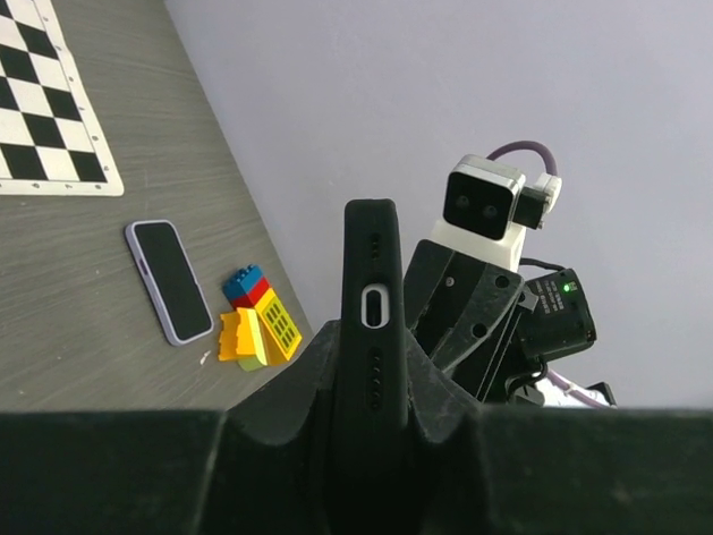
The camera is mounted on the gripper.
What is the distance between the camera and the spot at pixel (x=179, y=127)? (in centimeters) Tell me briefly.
Somewhere near 73.8 centimeters.

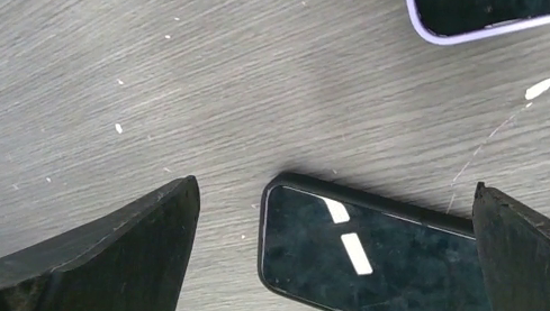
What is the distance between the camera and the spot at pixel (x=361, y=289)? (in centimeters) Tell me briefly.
Somewhere near 25.7 centimeters.

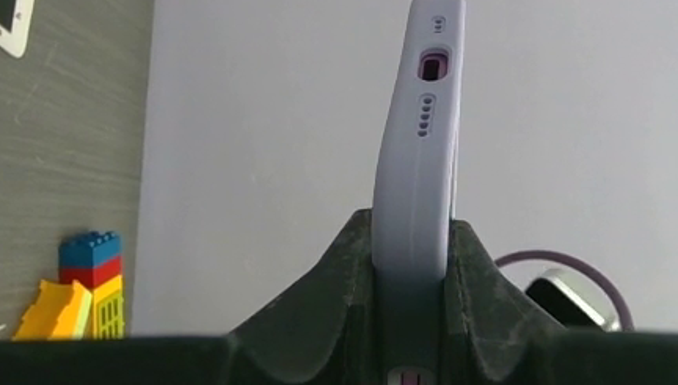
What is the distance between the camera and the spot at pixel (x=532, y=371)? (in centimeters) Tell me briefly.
Somewhere near 4.0 centimeters.

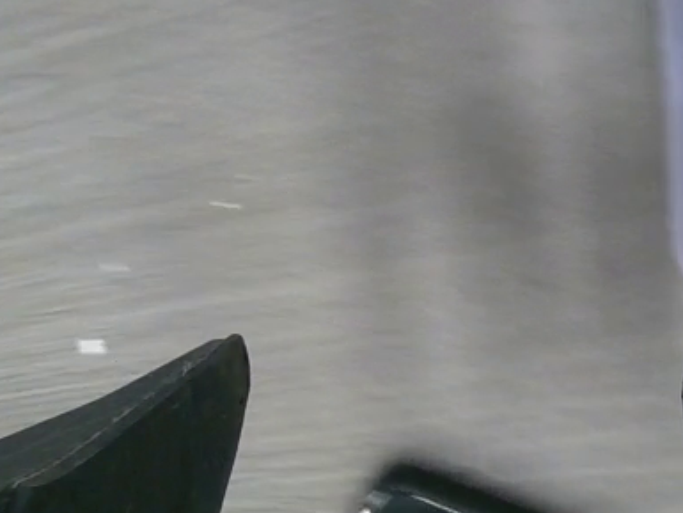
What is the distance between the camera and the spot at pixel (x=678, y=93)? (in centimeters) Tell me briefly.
Somewhere near 17.7 centimeters.

